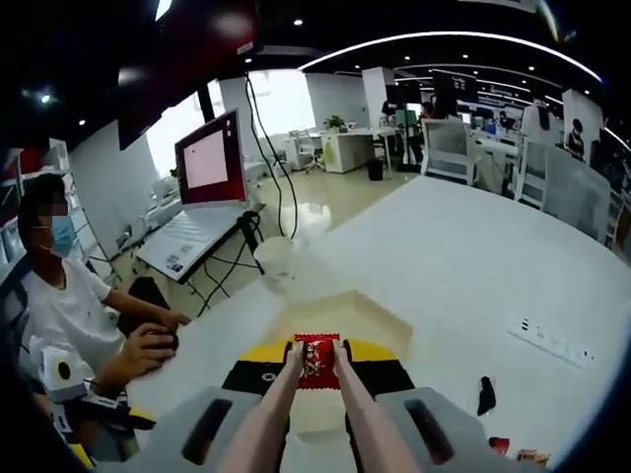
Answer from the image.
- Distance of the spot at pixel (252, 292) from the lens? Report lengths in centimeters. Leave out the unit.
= 39.7
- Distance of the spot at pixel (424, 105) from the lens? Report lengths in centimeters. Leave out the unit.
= 272.3
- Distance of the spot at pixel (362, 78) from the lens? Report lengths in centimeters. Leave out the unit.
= 485.3
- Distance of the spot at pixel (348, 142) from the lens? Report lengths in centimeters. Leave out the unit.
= 347.8
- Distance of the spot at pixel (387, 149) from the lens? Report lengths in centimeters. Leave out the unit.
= 328.3
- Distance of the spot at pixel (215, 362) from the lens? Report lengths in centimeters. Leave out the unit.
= 26.6
